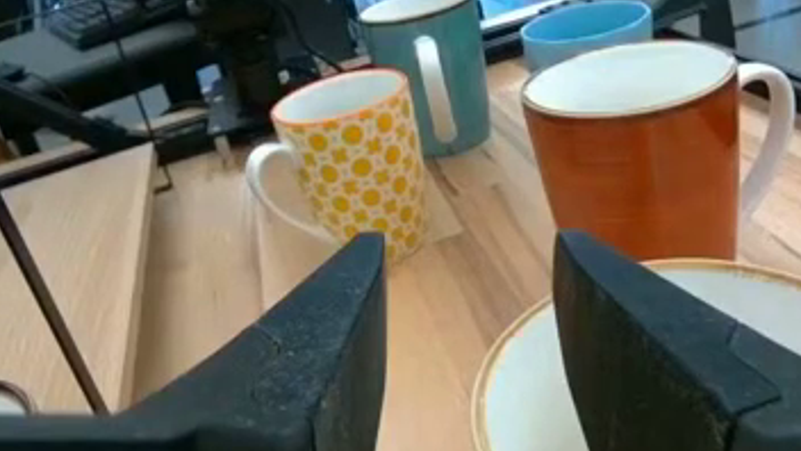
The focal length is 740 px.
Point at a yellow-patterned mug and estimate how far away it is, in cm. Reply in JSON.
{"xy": [347, 126], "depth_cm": 41.8}
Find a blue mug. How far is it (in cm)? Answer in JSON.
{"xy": [624, 23], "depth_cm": 50.2}
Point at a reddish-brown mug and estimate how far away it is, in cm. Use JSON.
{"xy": [633, 103], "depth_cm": 30.8}
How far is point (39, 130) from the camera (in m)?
0.811
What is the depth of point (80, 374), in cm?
28.5
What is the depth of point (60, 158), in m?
0.738
